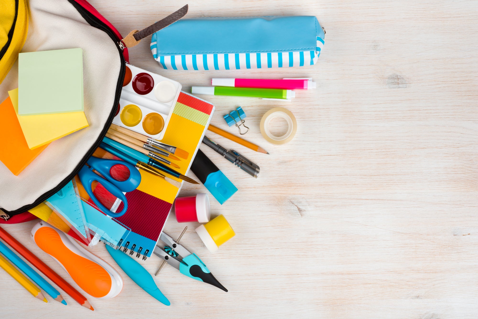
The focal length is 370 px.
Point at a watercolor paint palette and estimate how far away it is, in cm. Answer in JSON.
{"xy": [146, 102], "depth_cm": 42.9}
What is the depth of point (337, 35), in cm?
46.4
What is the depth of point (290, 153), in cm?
46.7
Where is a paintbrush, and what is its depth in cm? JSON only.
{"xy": [142, 156], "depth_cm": 42.3}
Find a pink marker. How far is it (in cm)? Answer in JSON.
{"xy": [267, 83], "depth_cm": 46.2}
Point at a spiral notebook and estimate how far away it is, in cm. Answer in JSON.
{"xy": [155, 187], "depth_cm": 44.5}
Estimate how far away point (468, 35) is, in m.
0.46
